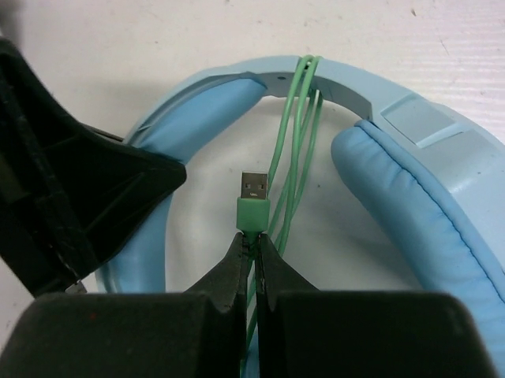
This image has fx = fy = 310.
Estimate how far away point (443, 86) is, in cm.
18.3
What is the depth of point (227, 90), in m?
0.152
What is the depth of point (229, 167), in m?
0.227
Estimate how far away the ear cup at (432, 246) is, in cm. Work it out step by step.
True size ~ 2.5 cm
Opposite edges: (410, 264), (469, 219)
Size in pixels = sqrt((469 - 410)**2 + (264 - 219)**2) = 74 px
Distance = focal length * true size / size in pixels = 310 * 2.5 / 74 = 10.5 cm
